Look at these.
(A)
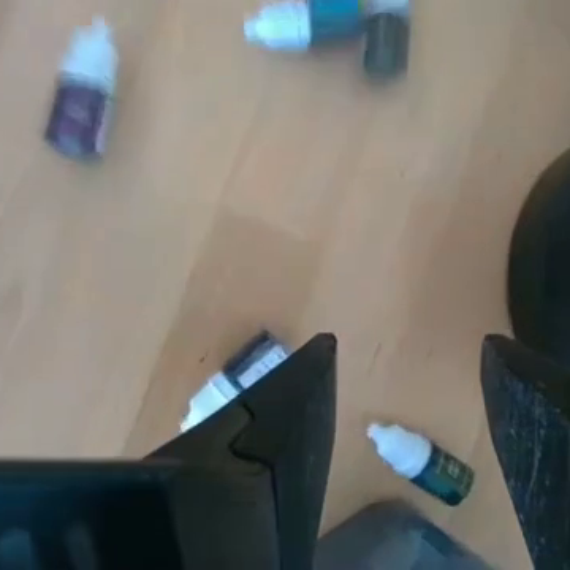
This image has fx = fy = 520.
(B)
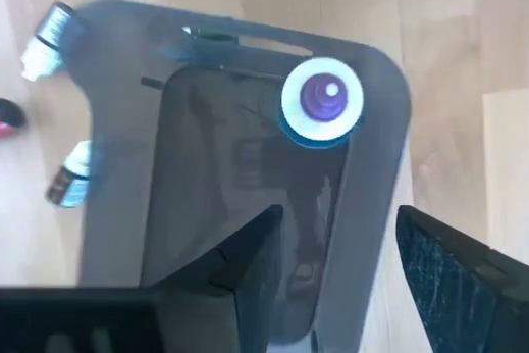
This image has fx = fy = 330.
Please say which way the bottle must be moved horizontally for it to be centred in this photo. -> right
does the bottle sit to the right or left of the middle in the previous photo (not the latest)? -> right
